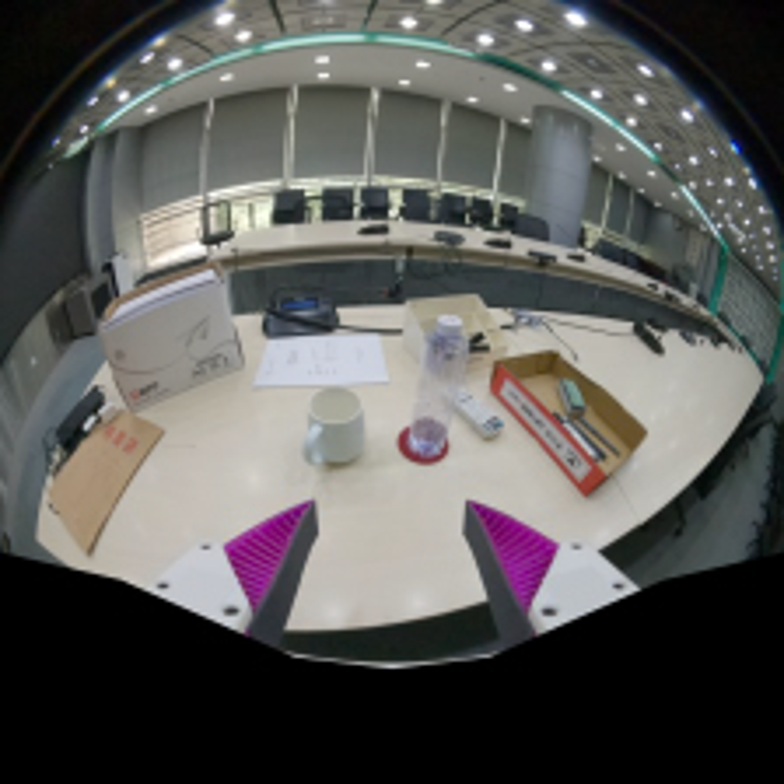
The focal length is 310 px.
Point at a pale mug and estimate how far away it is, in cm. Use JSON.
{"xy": [334, 428], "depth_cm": 42.2}
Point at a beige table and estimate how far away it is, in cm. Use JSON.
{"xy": [246, 474], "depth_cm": 44.4}
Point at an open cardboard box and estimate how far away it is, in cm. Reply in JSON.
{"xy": [572, 418], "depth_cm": 59.3}
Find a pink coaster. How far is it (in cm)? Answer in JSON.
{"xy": [407, 449], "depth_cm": 51.4}
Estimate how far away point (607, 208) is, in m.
5.188
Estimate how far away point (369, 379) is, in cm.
65.4
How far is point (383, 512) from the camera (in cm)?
42.0
